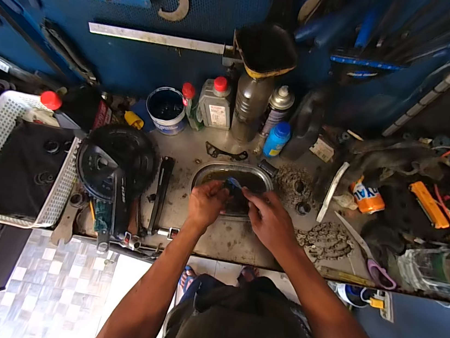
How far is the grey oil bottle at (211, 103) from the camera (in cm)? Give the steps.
Edges: (218, 76), (217, 128)
Actual size: about 13.8 cm
Size in the image = sqrt((218 - 217)^2 + (128 - 76)^2) = 52 px
Focal length: about 220 px
Depth = focal length * actual size / size in the image = 220 * 13.8 / 52 = 58.4 cm
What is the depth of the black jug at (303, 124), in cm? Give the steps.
Edges: (317, 88), (293, 160)
Actual size: about 19.3 cm
Size in the image = sqrt((317 - 293)^2 + (160 - 88)^2) = 76 px
Depth = focal length * actual size / size in the image = 220 * 19.3 / 76 = 55.9 cm
